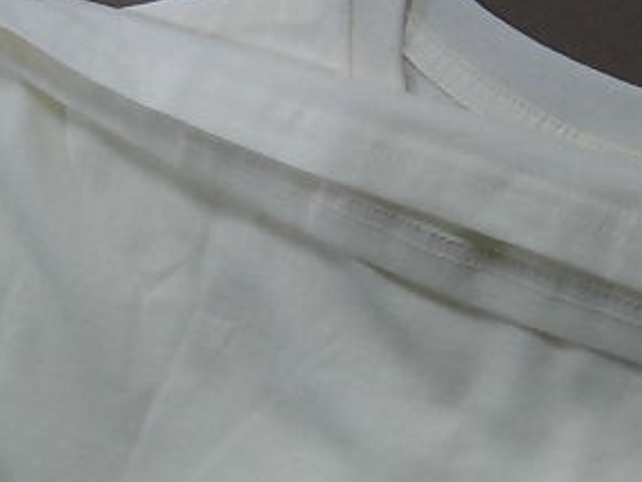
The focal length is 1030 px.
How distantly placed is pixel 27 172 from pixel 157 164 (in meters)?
0.062

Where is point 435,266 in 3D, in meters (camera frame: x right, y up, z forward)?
(0.036, -0.008, 0.321)

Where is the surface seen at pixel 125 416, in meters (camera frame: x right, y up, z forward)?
(-0.070, -0.063, 0.371)

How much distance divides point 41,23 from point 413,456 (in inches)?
8.63

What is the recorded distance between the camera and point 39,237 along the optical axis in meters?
0.397

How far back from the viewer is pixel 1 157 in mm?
407

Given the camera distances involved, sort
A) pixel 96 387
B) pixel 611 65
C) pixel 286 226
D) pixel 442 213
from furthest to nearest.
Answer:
pixel 96 387
pixel 286 226
pixel 442 213
pixel 611 65

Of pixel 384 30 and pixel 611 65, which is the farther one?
pixel 384 30

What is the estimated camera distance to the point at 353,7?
1.113ft

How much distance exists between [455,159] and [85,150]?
0.147 m

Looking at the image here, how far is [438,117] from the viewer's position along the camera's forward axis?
12.77 inches

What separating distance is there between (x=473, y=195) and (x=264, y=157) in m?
0.076

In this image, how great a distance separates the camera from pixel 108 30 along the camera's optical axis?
0.384 m

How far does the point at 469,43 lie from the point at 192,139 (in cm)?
10.5

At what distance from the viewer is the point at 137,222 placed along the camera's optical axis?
37.5cm

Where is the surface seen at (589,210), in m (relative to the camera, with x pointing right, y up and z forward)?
(0.078, 0.009, 0.301)

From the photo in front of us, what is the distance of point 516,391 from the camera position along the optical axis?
12.15 inches

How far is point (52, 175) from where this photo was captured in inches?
15.53

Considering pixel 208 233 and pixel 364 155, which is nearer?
pixel 364 155

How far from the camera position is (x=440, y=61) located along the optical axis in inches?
12.80

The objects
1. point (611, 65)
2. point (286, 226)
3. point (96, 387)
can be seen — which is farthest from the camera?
point (96, 387)

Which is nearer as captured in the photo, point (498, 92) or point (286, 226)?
point (498, 92)

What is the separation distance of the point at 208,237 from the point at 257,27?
7.5 cm
